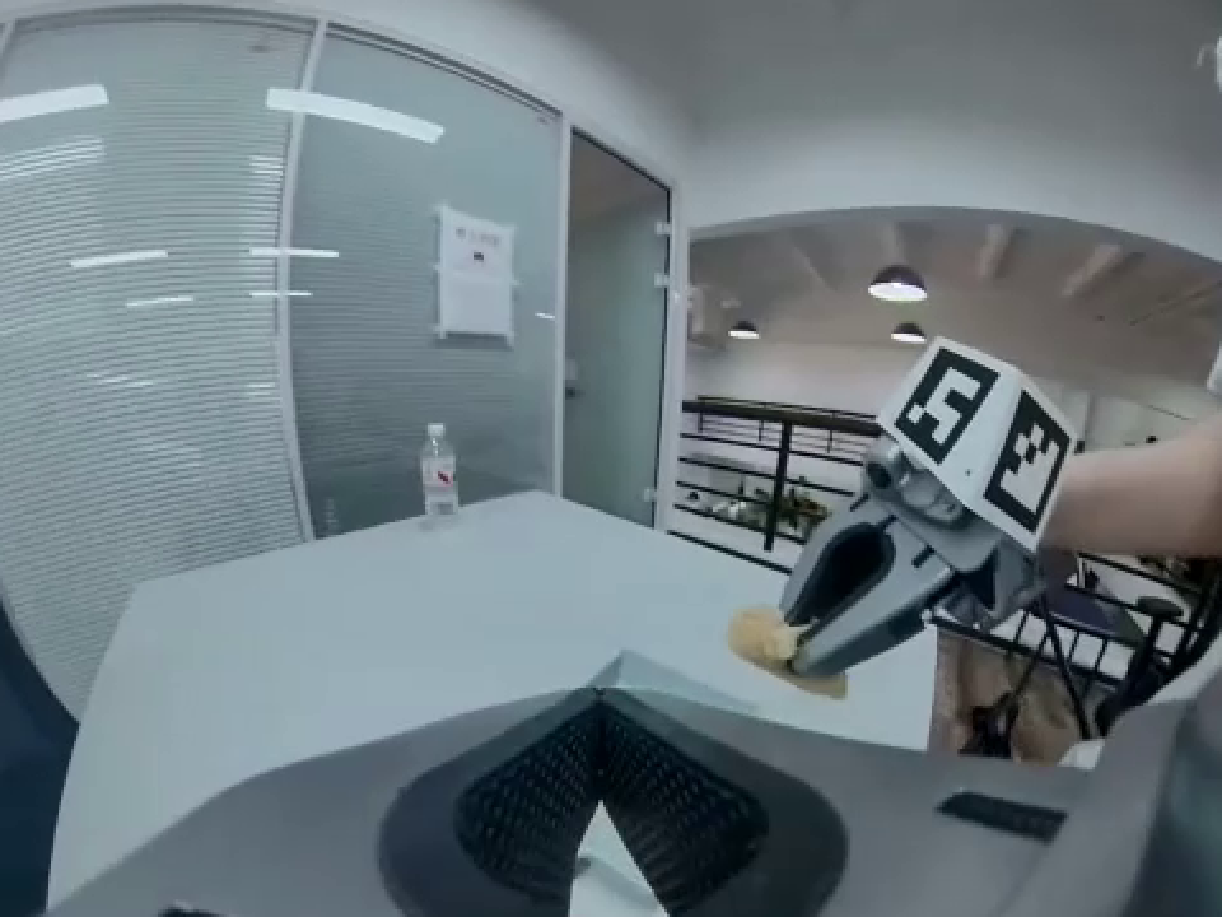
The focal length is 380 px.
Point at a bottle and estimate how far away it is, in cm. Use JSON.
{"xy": [441, 469], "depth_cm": 71.7}
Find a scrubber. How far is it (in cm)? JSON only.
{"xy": [765, 643], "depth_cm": 19.1}
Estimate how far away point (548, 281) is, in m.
1.411
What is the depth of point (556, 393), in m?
1.576
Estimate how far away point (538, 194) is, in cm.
127.0
